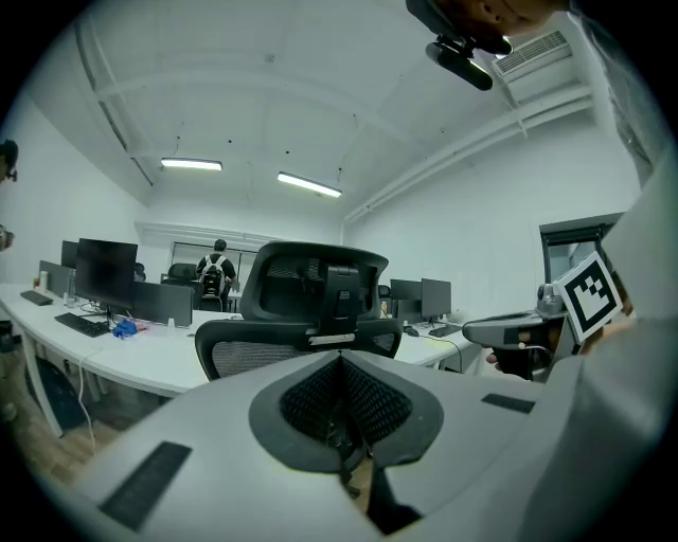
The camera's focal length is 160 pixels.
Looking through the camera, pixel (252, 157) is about 2.46 metres away.
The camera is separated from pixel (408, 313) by 1.44 metres.
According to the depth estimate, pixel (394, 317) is 1.41 metres from the camera.
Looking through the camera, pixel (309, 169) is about 2.99 metres away.
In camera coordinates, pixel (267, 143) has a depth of 2.24 metres.
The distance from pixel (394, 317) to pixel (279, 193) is 3.75 metres.
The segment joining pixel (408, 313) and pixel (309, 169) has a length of 3.24 metres.
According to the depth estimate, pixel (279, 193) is 3.56 metres from the camera.
